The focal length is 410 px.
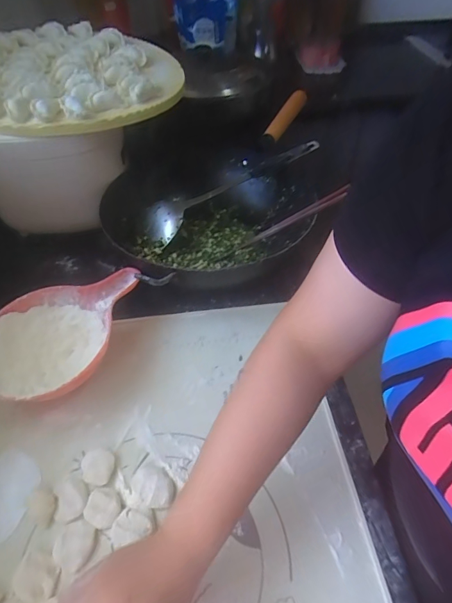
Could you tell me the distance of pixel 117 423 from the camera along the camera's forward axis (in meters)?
0.49

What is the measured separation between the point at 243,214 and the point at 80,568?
22.47 inches

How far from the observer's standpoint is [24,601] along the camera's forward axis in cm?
37.3

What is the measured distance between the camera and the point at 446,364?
0.21 meters

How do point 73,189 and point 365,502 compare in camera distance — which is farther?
point 73,189

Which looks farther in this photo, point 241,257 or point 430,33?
point 430,33

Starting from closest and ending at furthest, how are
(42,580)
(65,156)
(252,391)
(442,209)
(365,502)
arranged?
(252,391) < (42,580) < (365,502) < (65,156) < (442,209)

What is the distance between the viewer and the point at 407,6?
1431mm

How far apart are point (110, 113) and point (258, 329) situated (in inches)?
14.93

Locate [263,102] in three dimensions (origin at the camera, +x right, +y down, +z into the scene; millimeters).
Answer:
(93, -488, 1001)

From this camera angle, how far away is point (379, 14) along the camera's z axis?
4.707 feet

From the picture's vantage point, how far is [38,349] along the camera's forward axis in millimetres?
538

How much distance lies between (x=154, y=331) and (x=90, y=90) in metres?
0.40

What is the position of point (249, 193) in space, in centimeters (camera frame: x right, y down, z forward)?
(4.3, -19.8, 74.5)

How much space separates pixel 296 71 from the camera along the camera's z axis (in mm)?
1232

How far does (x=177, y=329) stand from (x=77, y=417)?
0.17m

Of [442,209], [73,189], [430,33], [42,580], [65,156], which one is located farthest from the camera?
[430,33]

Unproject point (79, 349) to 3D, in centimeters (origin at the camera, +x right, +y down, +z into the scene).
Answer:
(-19.9, 6.5, 55.1)

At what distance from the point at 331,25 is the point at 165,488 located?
1.51m

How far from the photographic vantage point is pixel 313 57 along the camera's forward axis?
127.2cm

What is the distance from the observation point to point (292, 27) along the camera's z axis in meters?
1.29

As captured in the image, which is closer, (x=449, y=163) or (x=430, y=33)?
(x=449, y=163)

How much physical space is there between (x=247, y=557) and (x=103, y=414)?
9.01 inches
